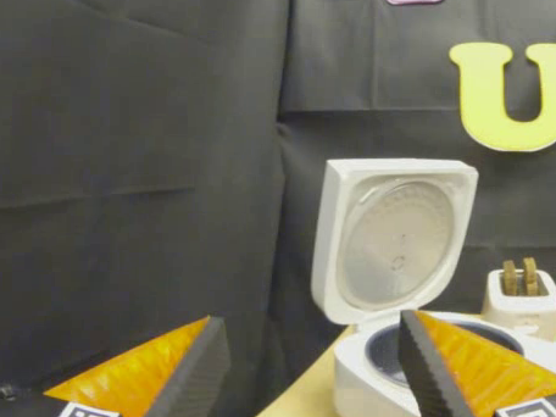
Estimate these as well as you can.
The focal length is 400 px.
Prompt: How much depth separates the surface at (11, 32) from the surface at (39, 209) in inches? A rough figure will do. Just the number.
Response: 5

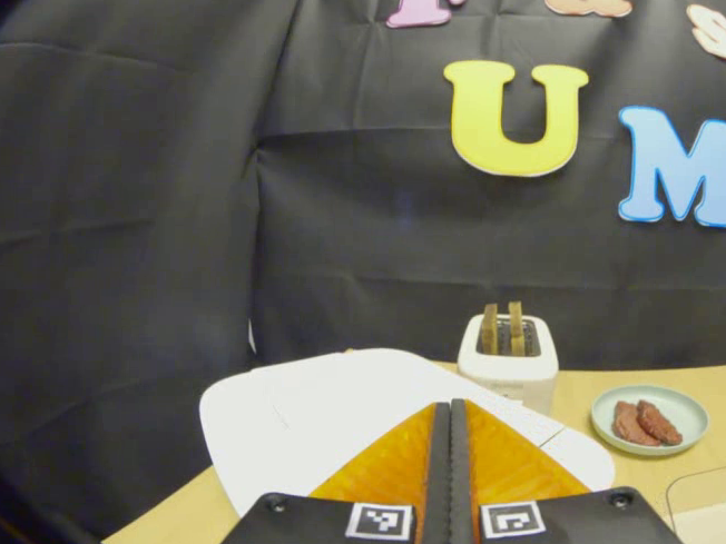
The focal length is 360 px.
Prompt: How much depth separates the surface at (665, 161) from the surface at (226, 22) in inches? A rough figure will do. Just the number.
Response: 6

